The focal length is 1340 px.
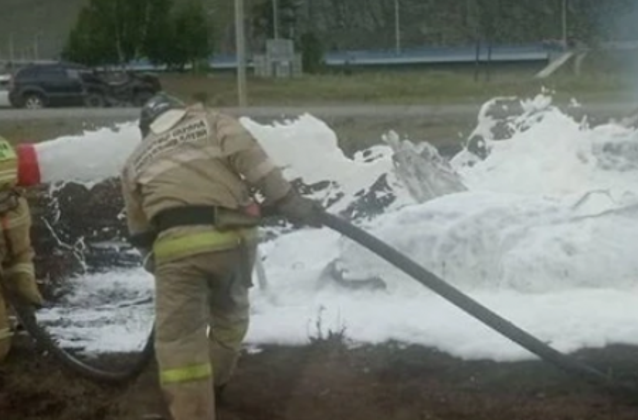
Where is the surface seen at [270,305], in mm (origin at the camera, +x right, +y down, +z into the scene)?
(-346, 685, 9660)

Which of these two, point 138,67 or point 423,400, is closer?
point 423,400

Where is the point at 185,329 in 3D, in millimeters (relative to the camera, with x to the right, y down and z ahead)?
(-647, 581, 6597)

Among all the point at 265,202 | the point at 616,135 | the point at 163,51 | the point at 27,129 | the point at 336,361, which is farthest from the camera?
the point at 163,51

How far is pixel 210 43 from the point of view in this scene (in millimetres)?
70521

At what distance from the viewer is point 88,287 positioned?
1103 centimetres

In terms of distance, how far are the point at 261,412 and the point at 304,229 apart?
5233 mm

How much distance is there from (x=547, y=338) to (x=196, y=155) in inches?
118

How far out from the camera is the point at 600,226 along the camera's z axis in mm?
9859

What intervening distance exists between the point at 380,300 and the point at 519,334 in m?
2.58

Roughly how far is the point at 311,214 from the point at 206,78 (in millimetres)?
52929

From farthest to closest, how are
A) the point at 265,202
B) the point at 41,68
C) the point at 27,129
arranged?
the point at 41,68 → the point at 27,129 → the point at 265,202

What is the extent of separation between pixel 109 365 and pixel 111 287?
2.63 metres

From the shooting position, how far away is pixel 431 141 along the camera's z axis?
22787 millimetres

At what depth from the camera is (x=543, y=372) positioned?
25.6ft

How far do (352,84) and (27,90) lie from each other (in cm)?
1079

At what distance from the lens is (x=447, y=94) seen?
41.8 m

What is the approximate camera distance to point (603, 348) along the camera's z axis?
8.43m

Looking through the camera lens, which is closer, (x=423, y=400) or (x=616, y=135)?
(x=423, y=400)

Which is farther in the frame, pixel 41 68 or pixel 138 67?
pixel 138 67

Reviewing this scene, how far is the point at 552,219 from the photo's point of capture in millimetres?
10067

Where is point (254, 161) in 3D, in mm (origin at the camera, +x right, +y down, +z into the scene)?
(-322, -247, 6774)

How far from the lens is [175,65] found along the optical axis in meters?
66.1
